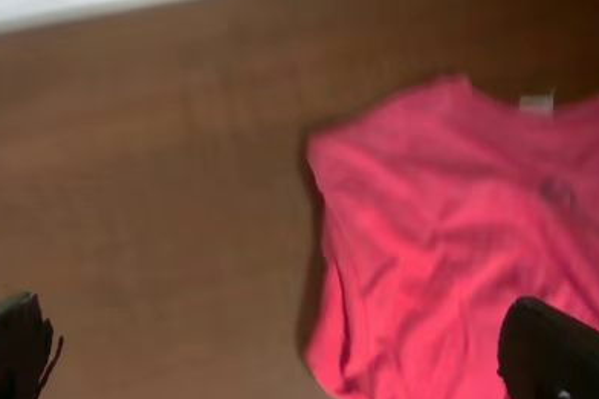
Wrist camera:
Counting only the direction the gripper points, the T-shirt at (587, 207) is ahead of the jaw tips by 29.8 centimeters.
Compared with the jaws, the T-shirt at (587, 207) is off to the right.
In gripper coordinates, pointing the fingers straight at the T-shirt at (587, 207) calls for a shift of 27.5 centimeters right and 16.3 centimeters down.
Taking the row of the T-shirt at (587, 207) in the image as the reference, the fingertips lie below it.
